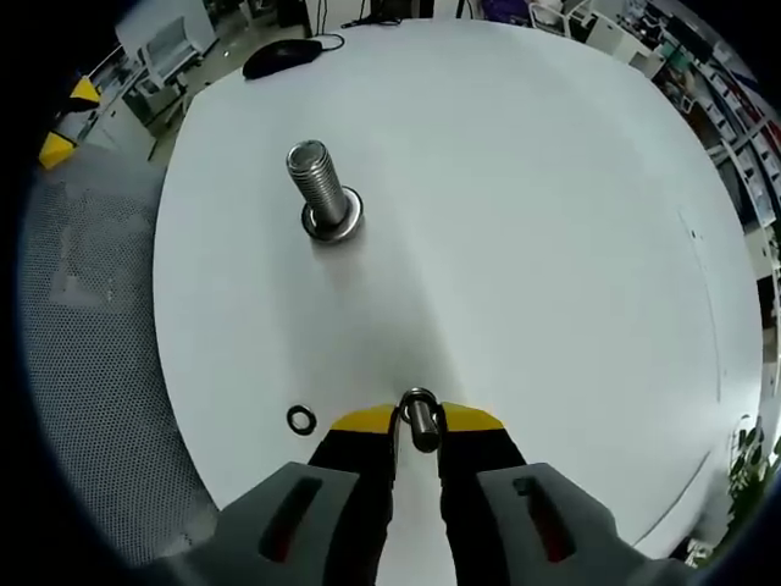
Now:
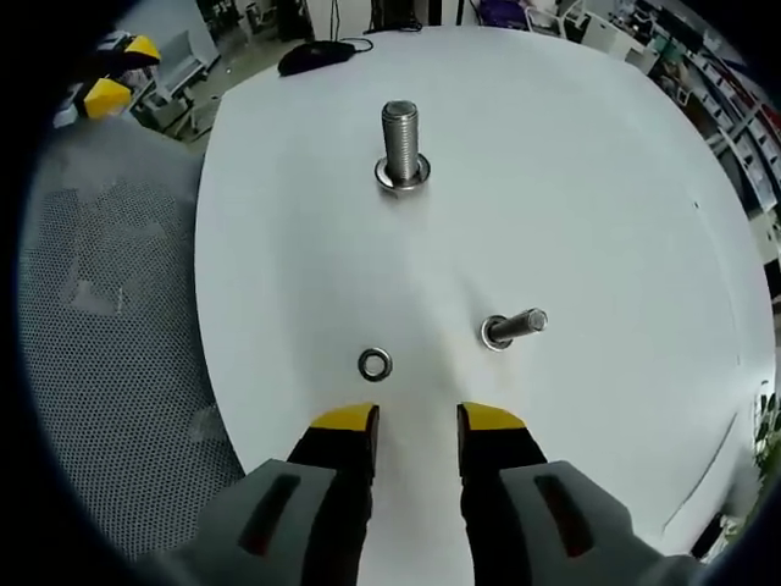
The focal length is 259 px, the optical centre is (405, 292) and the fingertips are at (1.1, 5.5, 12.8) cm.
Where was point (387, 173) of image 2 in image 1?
[314, 219]
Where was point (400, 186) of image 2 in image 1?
[327, 233]
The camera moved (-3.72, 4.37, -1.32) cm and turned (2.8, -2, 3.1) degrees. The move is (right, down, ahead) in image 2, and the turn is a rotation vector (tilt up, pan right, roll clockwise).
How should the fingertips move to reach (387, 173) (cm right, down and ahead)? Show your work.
Match in image 1: (314, 219)
Lens distortion: too large to triangulate
Estimated depth ≈ 15.7 cm
Right of the camera ≈ -1.2 cm
Down from the camera ≈ -7.8 cm
Offset = (right, down, depth) - fingertips = (-1.2, -7.8, 15.7) - (1.1, 5.5, 12.8) = (-2.3, -13.3, 2.9) cm
Between the fingers? no
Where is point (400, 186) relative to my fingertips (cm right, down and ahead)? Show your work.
Match in image 1: (327, 233)
Lens distortion: small
Corrected for the turn = (327, 233) rotated by (-2.8, 2, -3.1) degrees = (335, 251)
Disparity in x = 335 - 400 = -65 px
Pixels from centre = 335 - 405 = -70 px
Depth = (focal length × move right - pixels from centre × move ahead) / disparity = (259 × (-3.72) - (-70) × (-1.32)) / (-65) = (-963.48 - 92.4) / (-65) = -1055.88 / (-65) = 16.2 cm
Right of the camera ≈ -0.3 cm
Down from the camera ≈ -7.2 cm
Offset = (right, down, depth) - fingertips = (-0.3, -7.2, 16.2) - (1.1, 5.5, 12.8) = (-1.4, -12.7, 3.4) cm
Between the fingers? no
